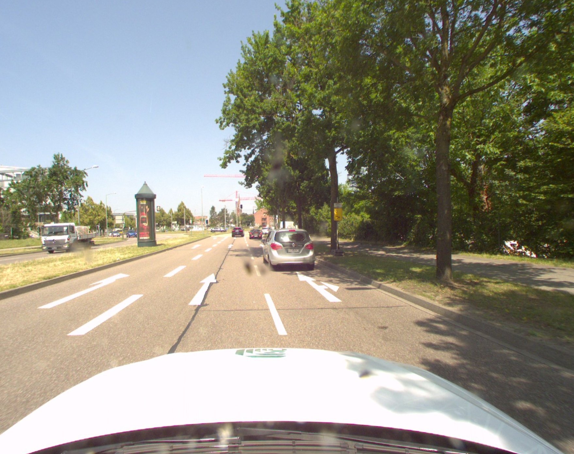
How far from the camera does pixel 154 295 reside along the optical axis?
282 inches

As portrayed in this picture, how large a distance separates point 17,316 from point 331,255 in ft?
42.3

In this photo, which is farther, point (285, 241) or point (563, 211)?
point (563, 211)

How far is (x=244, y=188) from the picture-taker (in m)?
19.3

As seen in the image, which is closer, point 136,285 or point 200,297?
point 200,297

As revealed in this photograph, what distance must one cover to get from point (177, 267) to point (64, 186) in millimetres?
28550

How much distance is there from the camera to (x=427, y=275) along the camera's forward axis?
9262mm

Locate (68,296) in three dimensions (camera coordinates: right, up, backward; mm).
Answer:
(-5167, -1607, -6984)

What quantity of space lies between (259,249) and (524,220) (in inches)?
617

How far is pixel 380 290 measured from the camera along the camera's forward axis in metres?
8.16

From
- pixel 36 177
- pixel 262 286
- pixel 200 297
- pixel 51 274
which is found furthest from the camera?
pixel 36 177

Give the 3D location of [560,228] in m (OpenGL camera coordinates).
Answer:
(9.55, -0.07, -12.24)

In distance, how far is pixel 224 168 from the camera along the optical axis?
19838mm

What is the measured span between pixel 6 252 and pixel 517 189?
38885 mm

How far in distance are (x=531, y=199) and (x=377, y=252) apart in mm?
6955

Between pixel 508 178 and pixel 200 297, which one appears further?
pixel 508 178

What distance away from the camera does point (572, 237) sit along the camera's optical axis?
1206 centimetres

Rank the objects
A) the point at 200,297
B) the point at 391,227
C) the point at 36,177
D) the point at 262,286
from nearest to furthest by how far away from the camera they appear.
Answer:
the point at 200,297
the point at 262,286
the point at 391,227
the point at 36,177

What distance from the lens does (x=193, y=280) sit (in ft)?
30.9

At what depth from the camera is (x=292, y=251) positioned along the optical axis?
36.7ft

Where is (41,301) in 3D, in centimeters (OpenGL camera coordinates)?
(-546, -162, -651)

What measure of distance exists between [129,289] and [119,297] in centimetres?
120

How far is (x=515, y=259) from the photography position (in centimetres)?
1225
